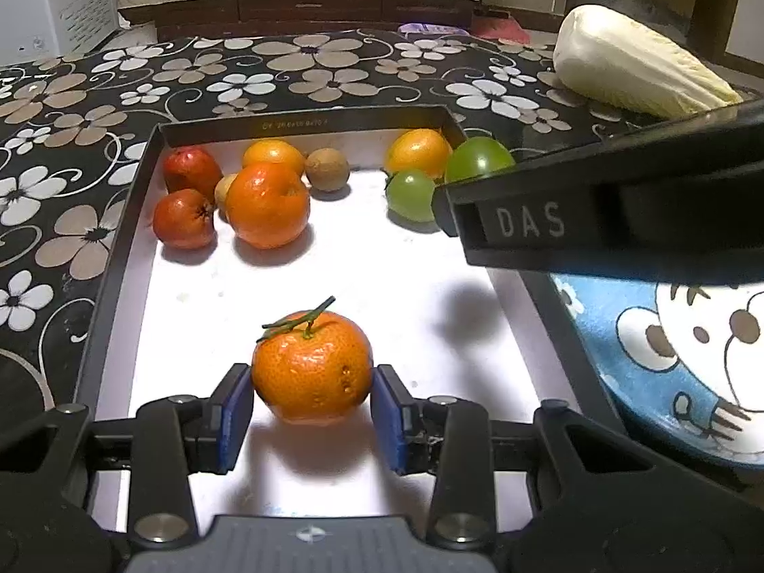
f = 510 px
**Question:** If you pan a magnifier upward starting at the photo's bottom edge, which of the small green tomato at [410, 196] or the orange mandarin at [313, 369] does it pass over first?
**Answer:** the orange mandarin

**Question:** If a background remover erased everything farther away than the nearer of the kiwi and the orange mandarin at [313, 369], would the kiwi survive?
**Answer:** no

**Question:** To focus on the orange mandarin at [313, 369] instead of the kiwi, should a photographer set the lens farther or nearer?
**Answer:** nearer

